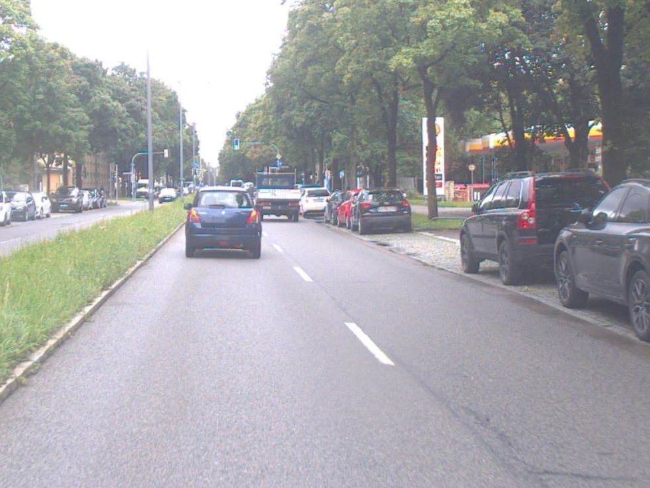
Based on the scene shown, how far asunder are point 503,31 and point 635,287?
2702cm

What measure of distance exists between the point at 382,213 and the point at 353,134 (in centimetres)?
2387

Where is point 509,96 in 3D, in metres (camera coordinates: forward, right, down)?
(52.50, 8.86, -6.81)

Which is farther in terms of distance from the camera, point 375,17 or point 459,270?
point 375,17

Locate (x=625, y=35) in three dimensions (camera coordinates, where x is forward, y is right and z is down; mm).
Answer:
(21120, 5793, -3864)

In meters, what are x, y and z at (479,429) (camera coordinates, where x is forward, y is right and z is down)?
(7.14, 0.99, 1.14)

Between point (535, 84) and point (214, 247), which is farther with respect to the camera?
point (535, 84)

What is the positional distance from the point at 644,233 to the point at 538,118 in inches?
1700

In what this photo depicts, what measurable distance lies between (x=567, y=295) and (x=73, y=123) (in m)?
61.6

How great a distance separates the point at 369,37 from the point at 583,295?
26710 millimetres

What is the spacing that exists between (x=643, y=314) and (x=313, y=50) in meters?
35.5

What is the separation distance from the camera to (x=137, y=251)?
2048 centimetres

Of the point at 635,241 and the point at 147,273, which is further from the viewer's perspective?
the point at 147,273

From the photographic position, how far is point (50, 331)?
32.5 ft

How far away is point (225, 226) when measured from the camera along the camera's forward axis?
22.7 meters

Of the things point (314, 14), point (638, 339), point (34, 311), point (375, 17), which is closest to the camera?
point (34, 311)

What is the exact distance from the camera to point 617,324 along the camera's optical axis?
13.1 m

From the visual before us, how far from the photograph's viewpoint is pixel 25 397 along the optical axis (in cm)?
774

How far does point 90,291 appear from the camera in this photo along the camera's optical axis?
13077 millimetres

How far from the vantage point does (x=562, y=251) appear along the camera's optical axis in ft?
49.2

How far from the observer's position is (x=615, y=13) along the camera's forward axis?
20576mm

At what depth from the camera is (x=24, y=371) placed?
27.2ft

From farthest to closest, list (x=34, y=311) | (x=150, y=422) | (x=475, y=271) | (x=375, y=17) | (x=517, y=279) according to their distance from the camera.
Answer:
(x=375, y=17) → (x=475, y=271) → (x=517, y=279) → (x=34, y=311) → (x=150, y=422)
